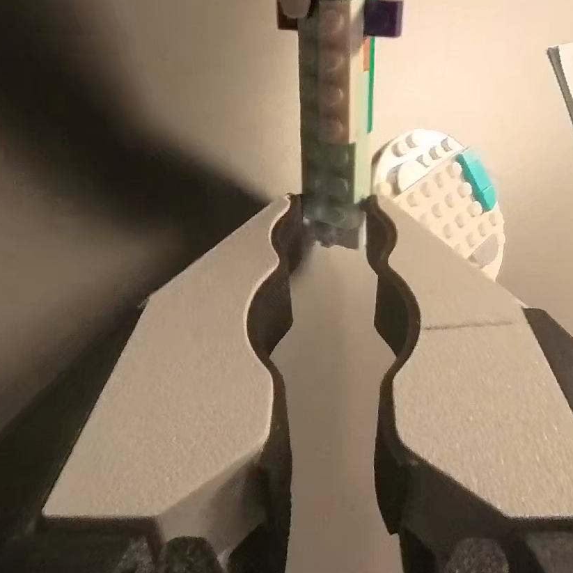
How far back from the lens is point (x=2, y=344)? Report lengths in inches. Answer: 4.8 in.
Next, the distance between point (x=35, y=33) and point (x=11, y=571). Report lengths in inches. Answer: 4.6 in.
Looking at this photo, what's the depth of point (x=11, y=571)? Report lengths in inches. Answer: 2.5 in.
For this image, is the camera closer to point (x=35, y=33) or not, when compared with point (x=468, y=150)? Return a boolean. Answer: True
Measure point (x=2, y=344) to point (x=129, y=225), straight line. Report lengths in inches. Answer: 1.5 in.
